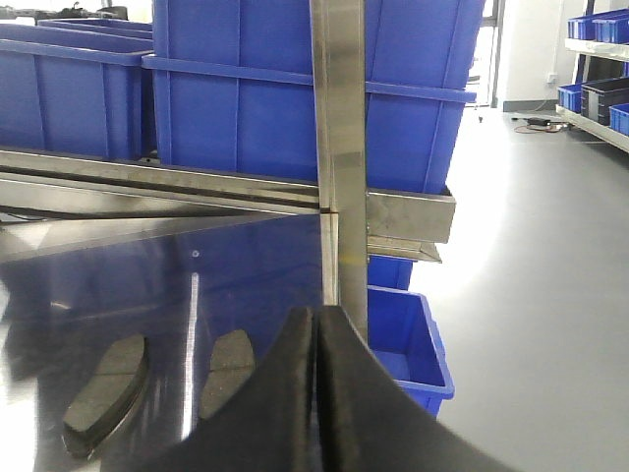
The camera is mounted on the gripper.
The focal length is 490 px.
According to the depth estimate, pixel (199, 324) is 41.9cm from the camera.
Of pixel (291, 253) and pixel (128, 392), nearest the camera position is pixel (128, 392).
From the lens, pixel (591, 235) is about 248.3cm away.
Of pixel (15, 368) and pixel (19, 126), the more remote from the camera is pixel (19, 126).
